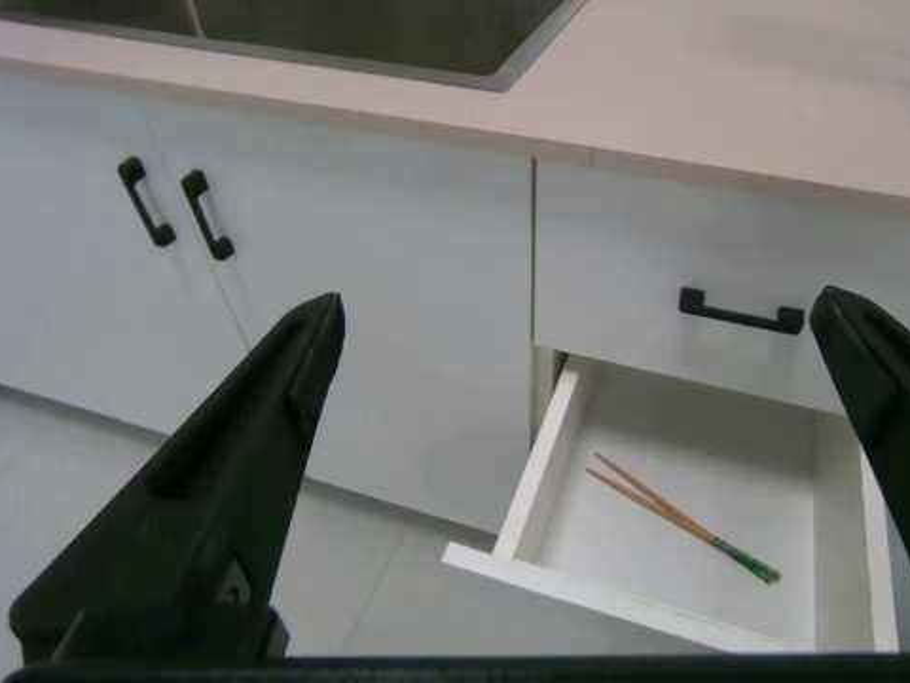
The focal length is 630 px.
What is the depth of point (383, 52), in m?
0.923
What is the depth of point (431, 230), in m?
0.573
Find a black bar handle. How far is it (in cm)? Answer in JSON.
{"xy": [133, 173], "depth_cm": 63.0}
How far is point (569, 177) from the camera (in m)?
0.493
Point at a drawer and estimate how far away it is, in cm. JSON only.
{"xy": [753, 461], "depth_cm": 75.1}
